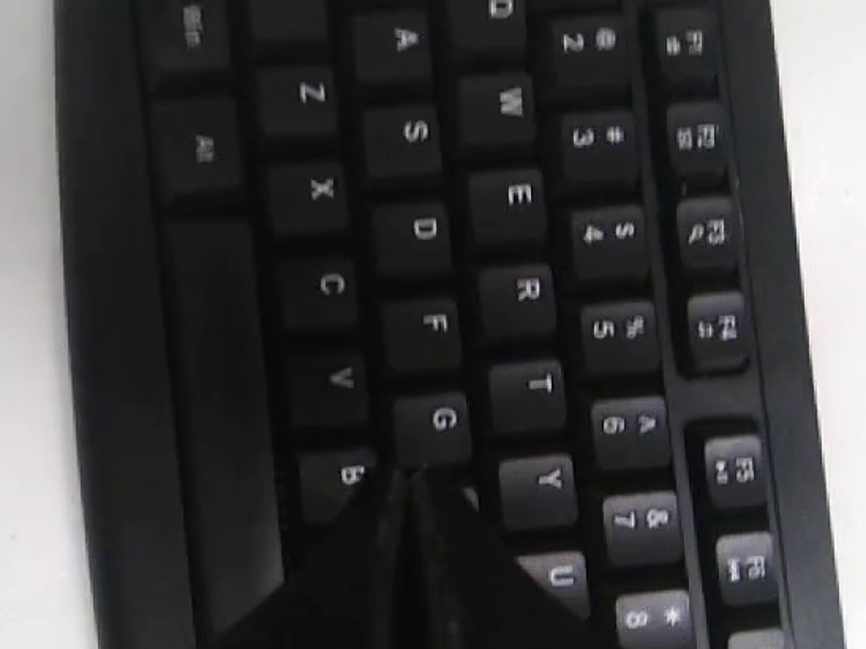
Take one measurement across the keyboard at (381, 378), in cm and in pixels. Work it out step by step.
Actual size ≈ 14.4 cm
Edges: (73, 378), (809, 378)
Apparent size = 809 − 73 = 736 px
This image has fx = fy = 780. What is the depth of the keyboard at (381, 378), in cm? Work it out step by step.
Distance from the camera = focal length × actual size / apparent size = 780 × 14.4 / 736 = 15.3 cm
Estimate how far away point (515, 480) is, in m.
0.149
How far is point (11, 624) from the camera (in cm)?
16.2
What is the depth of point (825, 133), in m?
0.178
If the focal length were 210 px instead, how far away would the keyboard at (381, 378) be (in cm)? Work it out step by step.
Distance from the camera = focal length × actual size / apparent size = 210 × 14.4 / 736 = 4.1 cm
